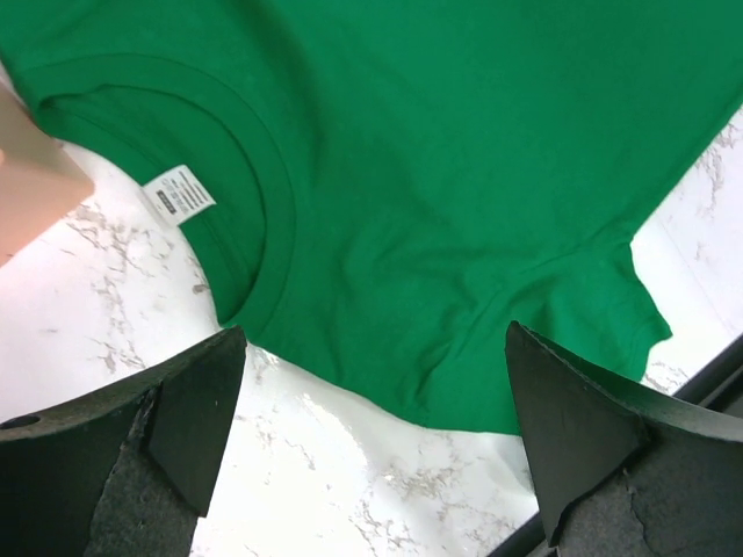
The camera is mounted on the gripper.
the green t-shirt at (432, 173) L/R of the jaws: right
approach-axis distance from the jaw tips to the green t-shirt (inches): 7
